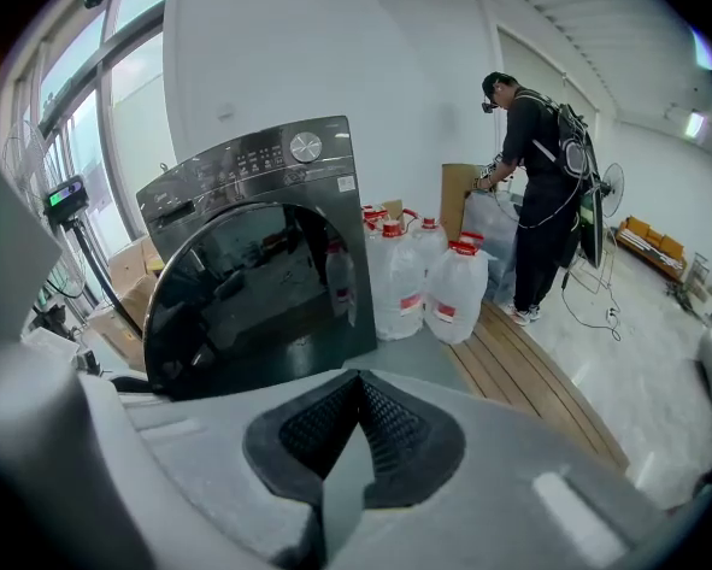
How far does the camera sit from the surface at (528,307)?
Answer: 98.5 centimetres
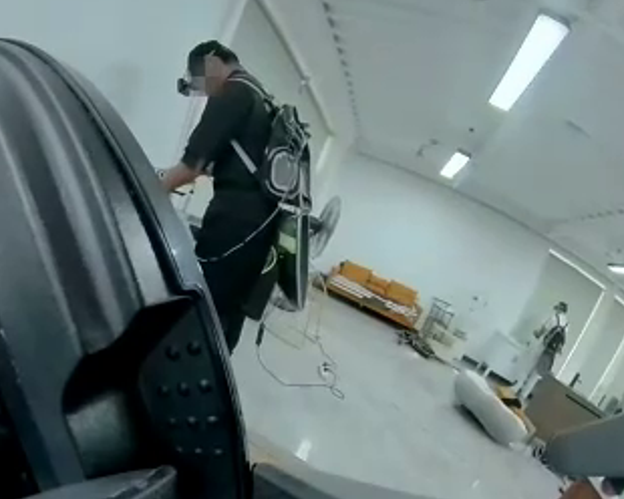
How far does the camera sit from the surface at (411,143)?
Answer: 487.0 centimetres
